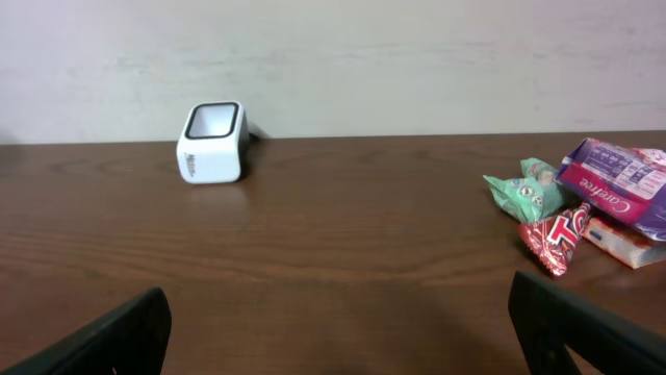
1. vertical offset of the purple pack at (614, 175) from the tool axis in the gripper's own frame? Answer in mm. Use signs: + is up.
-48
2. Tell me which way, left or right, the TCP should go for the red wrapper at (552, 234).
right
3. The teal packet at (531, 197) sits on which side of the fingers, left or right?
right
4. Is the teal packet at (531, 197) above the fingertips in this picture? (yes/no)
Yes.
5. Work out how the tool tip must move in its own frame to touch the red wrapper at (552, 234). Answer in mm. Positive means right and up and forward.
(203, -98, 192)
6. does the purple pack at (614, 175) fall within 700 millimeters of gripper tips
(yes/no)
Yes.
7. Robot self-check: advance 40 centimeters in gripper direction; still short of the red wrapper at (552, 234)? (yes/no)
No.
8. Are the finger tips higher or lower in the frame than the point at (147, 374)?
Higher.
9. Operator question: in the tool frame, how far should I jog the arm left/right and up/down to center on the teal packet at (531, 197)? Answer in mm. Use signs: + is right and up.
(217, -92)
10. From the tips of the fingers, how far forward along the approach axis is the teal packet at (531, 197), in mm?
257
